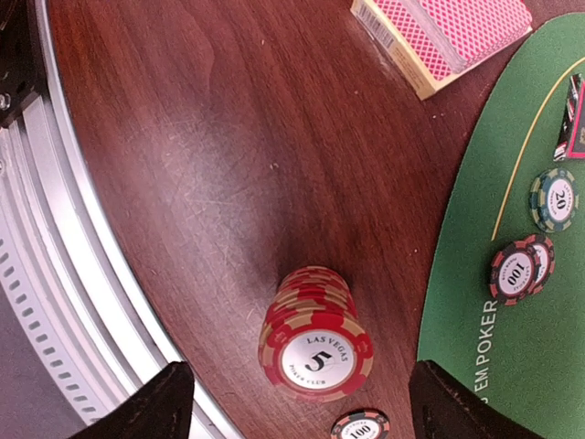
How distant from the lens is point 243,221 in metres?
0.16

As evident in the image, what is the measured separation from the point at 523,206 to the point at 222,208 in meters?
0.17

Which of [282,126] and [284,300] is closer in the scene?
[284,300]

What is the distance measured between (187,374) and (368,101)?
0.15 metres

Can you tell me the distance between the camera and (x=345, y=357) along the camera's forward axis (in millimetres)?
101

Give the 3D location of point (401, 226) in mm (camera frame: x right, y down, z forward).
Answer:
(55, 5, 157)

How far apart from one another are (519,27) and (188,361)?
0.863ft

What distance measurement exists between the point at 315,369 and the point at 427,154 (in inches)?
4.69

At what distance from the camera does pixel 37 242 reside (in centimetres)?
15.6

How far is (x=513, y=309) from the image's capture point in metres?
0.16

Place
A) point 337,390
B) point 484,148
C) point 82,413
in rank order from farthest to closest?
point 82,413 > point 484,148 > point 337,390

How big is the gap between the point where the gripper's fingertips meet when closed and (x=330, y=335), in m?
0.02

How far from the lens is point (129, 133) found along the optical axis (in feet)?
0.50

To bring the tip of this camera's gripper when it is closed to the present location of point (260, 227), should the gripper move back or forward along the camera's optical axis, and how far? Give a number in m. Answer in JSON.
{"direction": "forward", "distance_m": 0.065}

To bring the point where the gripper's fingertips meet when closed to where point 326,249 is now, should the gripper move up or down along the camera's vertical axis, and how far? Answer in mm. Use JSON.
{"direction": "up", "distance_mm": 38}

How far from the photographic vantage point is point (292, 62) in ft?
0.48

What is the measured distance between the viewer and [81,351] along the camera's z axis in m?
0.17

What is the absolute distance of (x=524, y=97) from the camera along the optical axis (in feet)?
0.48

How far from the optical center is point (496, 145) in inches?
5.88

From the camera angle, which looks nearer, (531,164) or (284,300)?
(284,300)

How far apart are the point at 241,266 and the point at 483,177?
14.2 centimetres

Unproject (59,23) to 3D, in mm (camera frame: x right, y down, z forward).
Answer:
(-165, -135, 142)

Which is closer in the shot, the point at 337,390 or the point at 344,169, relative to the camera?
the point at 337,390

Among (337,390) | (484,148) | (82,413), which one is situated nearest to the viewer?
(337,390)

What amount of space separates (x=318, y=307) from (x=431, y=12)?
0.443 feet

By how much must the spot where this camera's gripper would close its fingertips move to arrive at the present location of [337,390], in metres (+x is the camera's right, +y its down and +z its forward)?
(0.013, 0.010, 0.010)

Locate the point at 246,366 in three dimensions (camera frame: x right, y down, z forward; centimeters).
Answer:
(-3.0, 8.7, 16.6)
